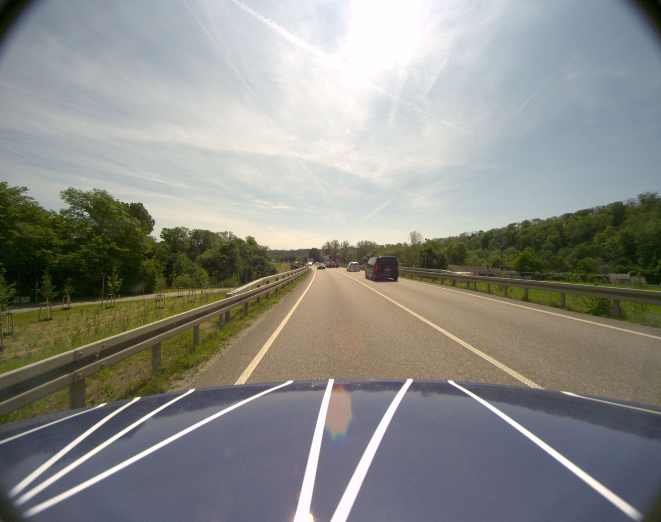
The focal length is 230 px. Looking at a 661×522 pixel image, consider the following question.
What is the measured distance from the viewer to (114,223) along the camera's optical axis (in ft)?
140

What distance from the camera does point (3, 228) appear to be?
32.6 meters

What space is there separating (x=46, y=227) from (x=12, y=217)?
353 cm

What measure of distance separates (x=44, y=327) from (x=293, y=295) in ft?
82.3

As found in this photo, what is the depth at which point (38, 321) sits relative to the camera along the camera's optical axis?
23.0 m

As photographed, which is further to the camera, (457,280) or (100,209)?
(100,209)

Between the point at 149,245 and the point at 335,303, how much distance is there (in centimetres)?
5365

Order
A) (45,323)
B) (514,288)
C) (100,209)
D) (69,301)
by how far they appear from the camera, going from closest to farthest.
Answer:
(514,288) → (45,323) → (69,301) → (100,209)

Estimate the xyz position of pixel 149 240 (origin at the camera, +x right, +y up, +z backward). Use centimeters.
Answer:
(-3828, 485, -4878)

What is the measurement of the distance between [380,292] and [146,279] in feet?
178

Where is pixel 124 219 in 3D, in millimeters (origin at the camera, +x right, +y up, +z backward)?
(-39473, 8357, -44189)

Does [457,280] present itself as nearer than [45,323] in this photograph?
Yes

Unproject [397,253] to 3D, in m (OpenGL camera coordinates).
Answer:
(22.25, 3.32, -78.06)

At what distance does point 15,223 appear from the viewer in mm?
33188

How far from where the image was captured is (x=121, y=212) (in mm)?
44930

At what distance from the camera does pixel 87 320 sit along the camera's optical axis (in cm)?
2284

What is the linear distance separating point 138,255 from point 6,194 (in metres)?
17.3

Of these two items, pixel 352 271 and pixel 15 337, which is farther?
pixel 352 271

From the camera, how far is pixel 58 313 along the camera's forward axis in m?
29.2

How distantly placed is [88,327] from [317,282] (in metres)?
20.1

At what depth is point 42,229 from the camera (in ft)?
108

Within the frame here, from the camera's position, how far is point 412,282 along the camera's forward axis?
17.5 m

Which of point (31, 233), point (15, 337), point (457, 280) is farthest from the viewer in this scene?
point (31, 233)
